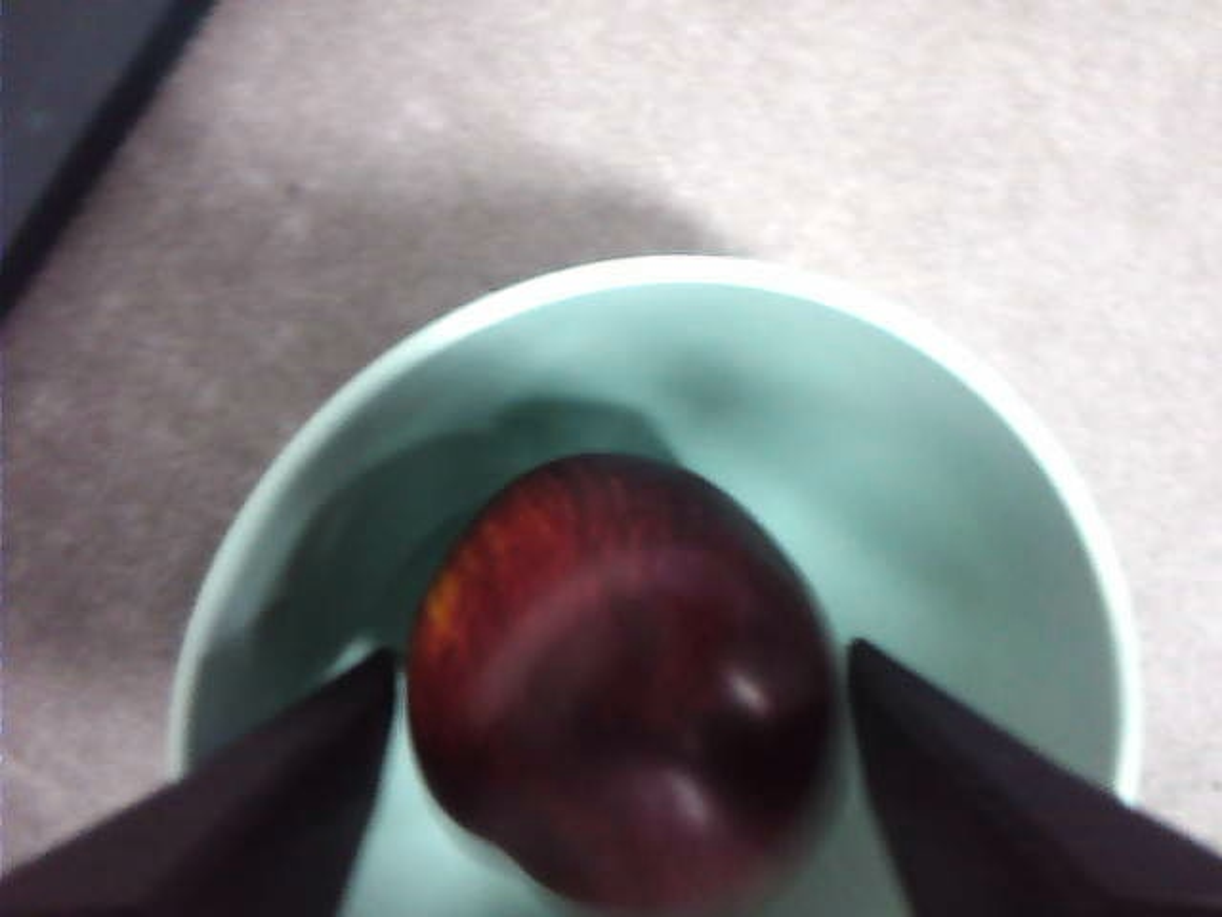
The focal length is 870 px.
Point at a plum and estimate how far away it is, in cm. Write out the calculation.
Location: (621, 669)
Edges: (450, 554), (803, 816)
Apparent size = sqrt((803 - 450)^2 + (816 - 554)^2) = 440 px
Actual size: about 5.3 cm
Depth = focal length * actual size / apparent size = 870 * 5.3 / 440 = 10.5 cm
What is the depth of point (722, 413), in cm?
14.7
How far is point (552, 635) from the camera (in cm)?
9.8
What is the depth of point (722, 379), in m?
0.13
